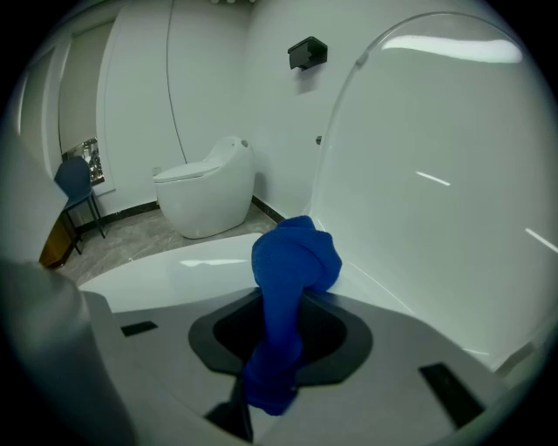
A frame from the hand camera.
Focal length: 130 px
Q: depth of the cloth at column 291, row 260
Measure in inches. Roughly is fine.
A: 4 in
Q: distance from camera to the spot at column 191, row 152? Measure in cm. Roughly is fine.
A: 109 cm
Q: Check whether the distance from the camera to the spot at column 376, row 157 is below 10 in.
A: yes
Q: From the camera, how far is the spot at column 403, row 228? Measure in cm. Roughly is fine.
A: 11 cm
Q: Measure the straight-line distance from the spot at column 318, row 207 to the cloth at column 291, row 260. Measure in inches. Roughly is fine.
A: 5 in
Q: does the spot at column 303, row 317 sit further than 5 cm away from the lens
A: yes
